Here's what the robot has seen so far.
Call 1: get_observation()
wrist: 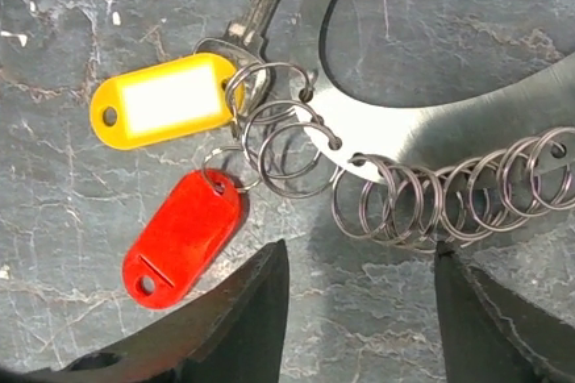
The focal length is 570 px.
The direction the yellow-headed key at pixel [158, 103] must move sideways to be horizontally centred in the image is right.
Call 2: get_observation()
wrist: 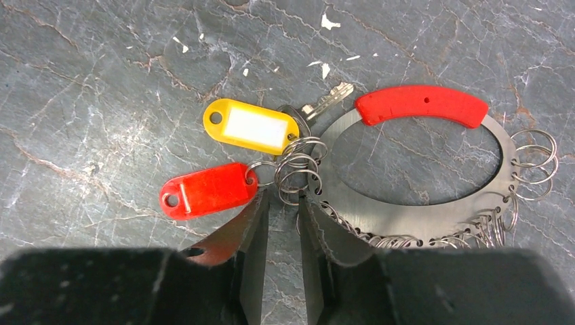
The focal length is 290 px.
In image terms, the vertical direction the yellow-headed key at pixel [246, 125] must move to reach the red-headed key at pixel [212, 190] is down.
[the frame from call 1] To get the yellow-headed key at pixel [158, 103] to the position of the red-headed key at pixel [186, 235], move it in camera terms 0.007 m to the right, 0.039 m down and 0.003 m forward.
